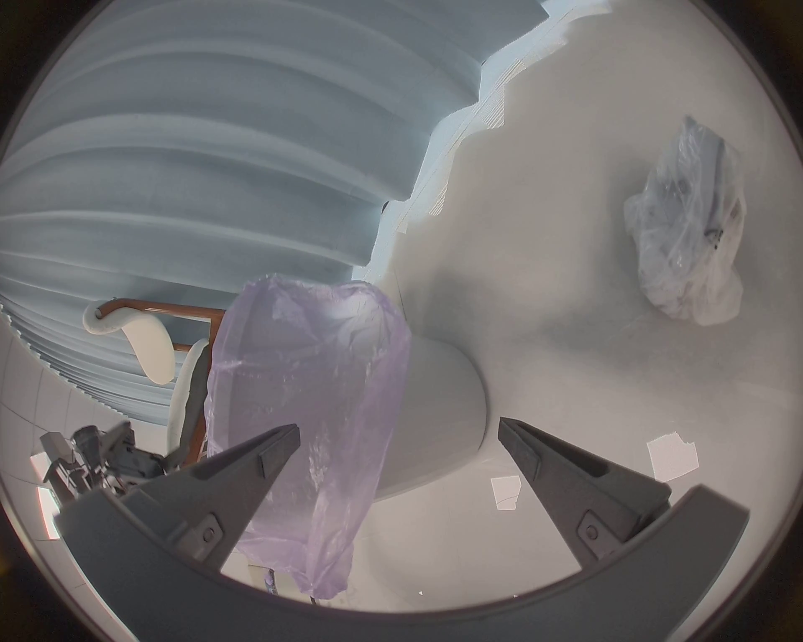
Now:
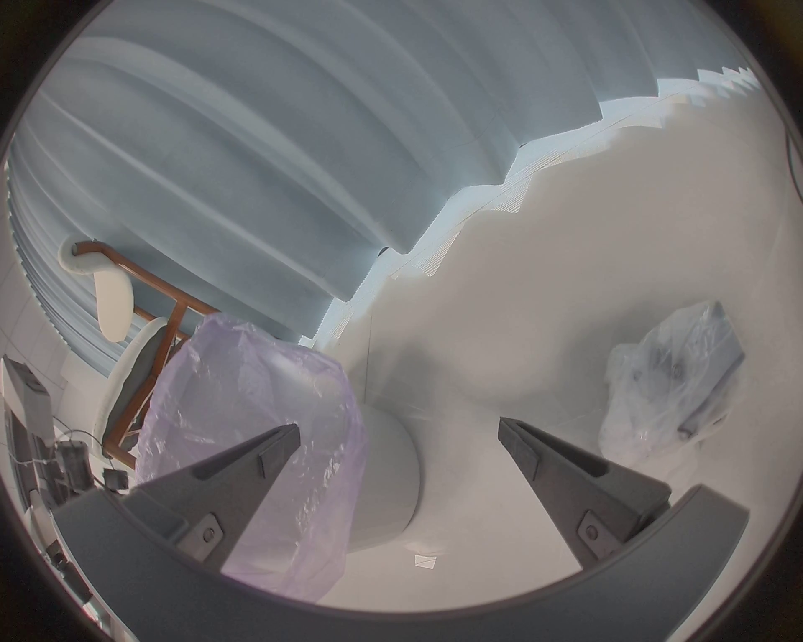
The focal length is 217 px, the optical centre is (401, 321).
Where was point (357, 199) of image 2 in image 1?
[344, 162]
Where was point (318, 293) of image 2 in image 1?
[337, 267]
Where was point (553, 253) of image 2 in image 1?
[547, 146]
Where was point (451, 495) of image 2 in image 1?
[519, 401]
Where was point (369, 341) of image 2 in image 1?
[399, 291]
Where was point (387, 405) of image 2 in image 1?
[434, 340]
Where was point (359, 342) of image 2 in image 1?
[390, 297]
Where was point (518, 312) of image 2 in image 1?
[531, 209]
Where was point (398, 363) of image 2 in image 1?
[433, 299]
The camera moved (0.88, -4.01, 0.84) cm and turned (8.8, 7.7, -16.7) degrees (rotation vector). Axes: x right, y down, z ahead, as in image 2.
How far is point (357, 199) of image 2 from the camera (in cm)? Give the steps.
Match in image 1: (344, 162)
Lens distortion: too large to triangulate
Estimated depth ≈ 33.6 cm
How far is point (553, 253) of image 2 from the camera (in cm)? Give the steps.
Match in image 1: (547, 146)
Lens distortion: too large to triangulate
Estimated depth ≈ 23.1 cm
